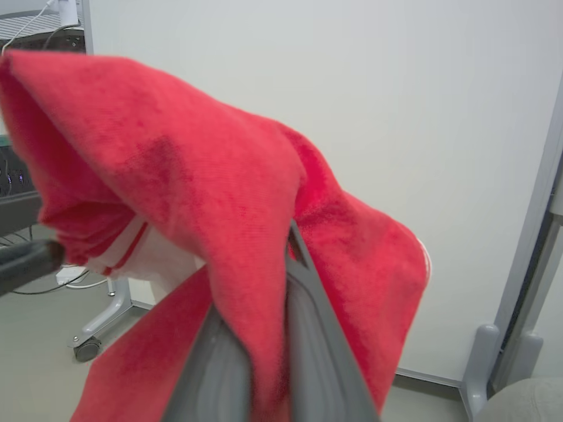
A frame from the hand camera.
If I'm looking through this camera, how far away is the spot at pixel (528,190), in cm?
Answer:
51.0 centimeters
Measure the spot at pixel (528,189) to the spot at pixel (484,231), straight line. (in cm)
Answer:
10.4 centimeters
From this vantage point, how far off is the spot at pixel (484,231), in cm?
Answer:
55.1 centimeters
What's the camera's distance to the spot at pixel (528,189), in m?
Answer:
0.509 meters
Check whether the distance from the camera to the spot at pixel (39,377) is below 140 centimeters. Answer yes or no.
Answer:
Yes
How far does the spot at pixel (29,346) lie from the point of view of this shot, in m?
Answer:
0.779 meters
